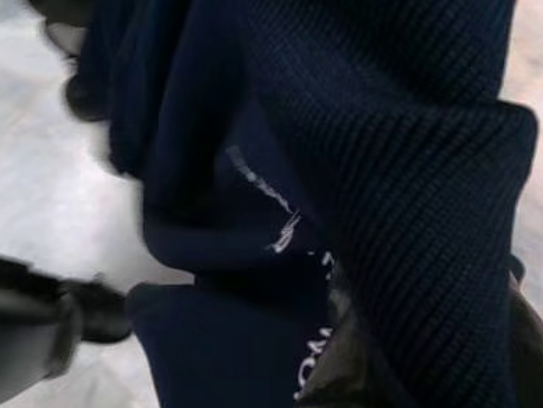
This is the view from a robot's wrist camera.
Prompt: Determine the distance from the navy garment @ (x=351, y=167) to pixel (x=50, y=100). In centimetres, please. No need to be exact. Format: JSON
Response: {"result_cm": 77}

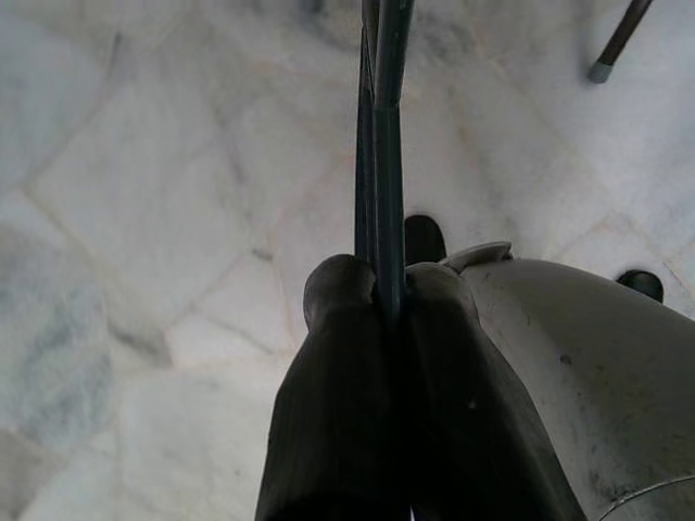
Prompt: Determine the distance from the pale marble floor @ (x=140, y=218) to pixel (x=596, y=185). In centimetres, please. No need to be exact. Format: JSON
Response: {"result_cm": 65}

